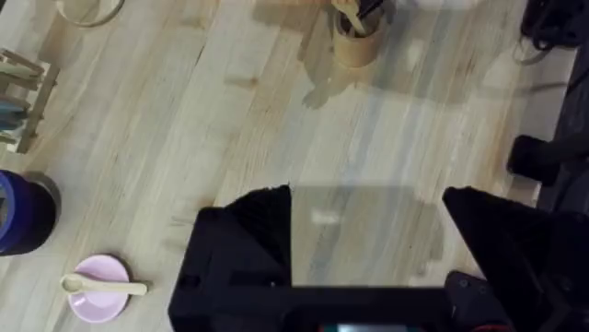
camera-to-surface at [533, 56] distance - 16.1 inches
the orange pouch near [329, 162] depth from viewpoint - No orange pouch in view
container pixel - [354, 45]
